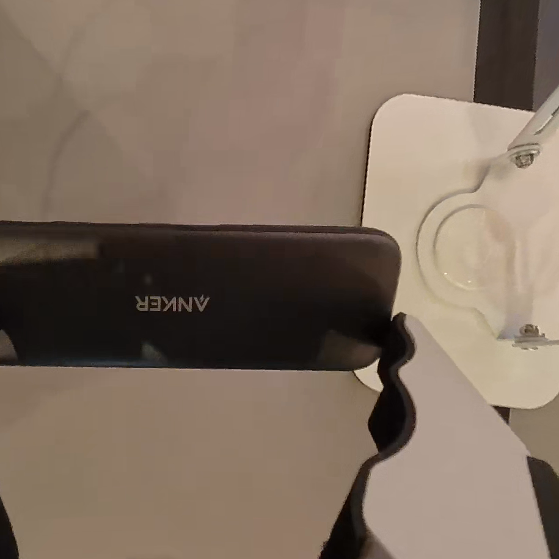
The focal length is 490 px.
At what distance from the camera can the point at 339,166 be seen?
0.408 metres

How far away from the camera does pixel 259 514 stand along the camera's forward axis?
0.345 metres

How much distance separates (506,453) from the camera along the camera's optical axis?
90mm

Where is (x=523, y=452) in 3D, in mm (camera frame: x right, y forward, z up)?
(39, 91, -31)

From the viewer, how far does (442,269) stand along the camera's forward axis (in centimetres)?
40.4

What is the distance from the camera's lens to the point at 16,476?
0.988 ft

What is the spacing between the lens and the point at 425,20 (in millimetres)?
448

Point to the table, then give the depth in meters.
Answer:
(157, 94), 0.379 meters

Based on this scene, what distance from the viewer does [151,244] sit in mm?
124

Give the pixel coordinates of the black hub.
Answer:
(170,294)

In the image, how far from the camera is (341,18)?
1.409ft
